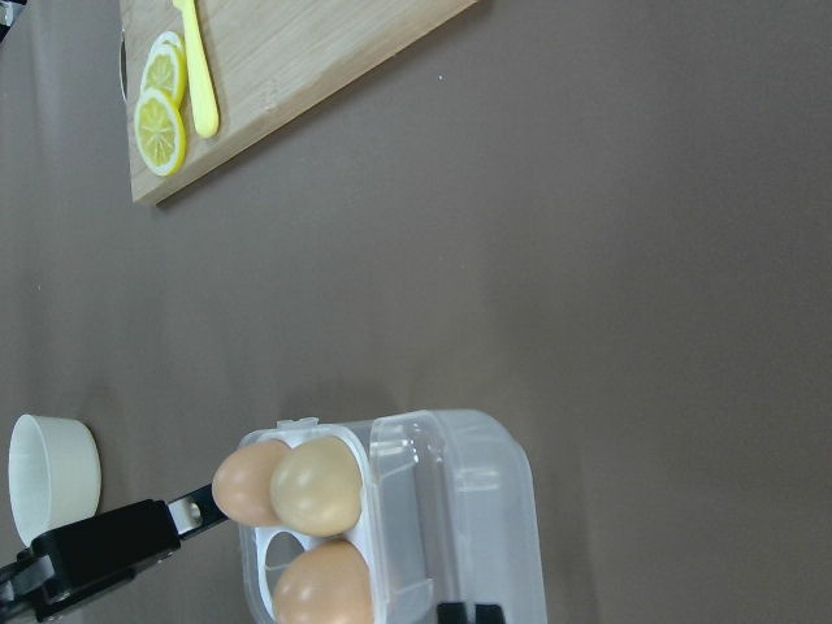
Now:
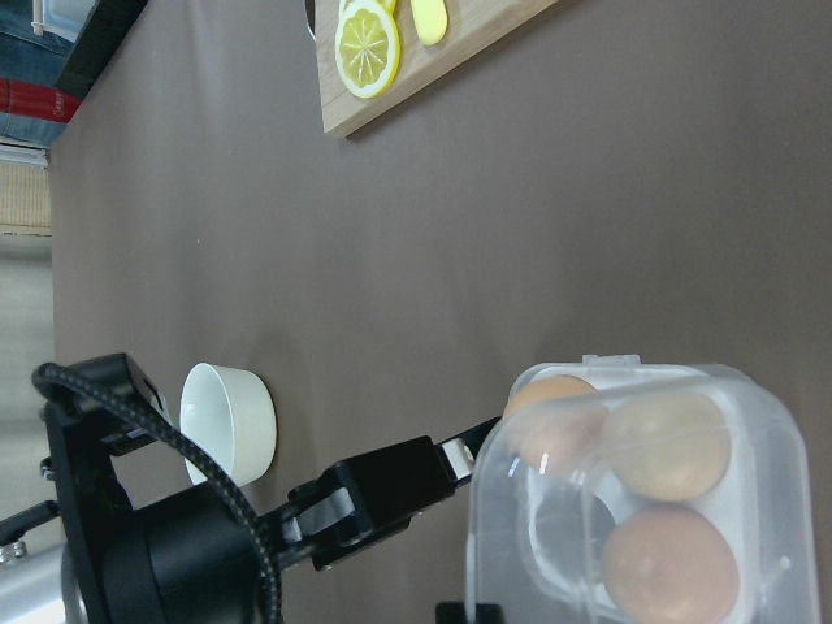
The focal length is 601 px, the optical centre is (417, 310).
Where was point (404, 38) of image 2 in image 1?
[188, 128]
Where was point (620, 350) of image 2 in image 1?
[342, 416]
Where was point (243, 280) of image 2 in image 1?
[75, 329]
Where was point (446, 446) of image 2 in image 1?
[172, 506]
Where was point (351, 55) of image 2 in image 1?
[148, 136]
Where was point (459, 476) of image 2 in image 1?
[182, 531]
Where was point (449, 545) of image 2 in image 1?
[228, 587]
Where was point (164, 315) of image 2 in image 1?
[8, 358]
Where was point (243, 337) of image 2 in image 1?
[74, 385]
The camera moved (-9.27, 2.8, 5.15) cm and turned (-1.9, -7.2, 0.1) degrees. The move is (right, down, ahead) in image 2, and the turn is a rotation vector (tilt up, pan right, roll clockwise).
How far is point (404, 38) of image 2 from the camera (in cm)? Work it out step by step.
Same point in image 1: (188, 128)
Lens distortion: small
Without the rotation = (188, 128) rotated by (1.9, 7.2, -0.1) degrees = (269, 114)
Parallax in x = 269 - 404 = -135 px
Pixels from centre = 269 - 417 = -148 px
Depth = (focal length * move right - pixels from centre * move ahead) / parallax = (601 * (-9.27) - (-148) * 5.15) / (-135) = (-5571.27 - (-762.2)) / (-135) = -4809.07 / (-135) = 35.6 cm
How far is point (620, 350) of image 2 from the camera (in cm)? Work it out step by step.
Same point in image 1: (342, 416)
Lens distortion: small
Without the rotation = (342, 416) rotated by (1.9, 7.2, -0.1) degrees = (418, 395)
Parallax in x = 418 - 620 = -202 px
Pixels from centre = 418 - 417 = 1 px
Depth = (focal length * move right - pixels from centre * move ahead) / parallax = (601 * (-9.27) - 1 * 5.15) / (-202) = (-5571.27 - 5.15) / (-202) = -5576.42 / (-202) = 27.6 cm
